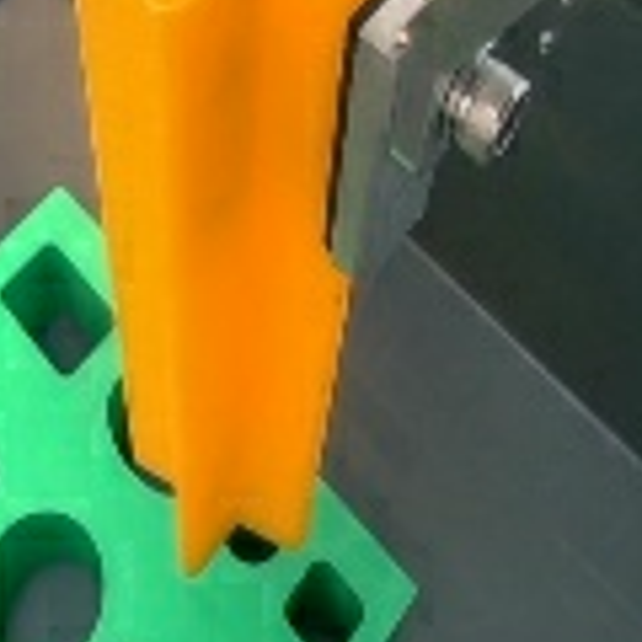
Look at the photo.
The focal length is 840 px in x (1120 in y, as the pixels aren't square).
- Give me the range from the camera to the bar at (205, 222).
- About 13.9 cm.
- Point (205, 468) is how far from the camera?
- 18.9 cm or so.
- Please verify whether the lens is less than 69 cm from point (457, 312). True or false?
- True.
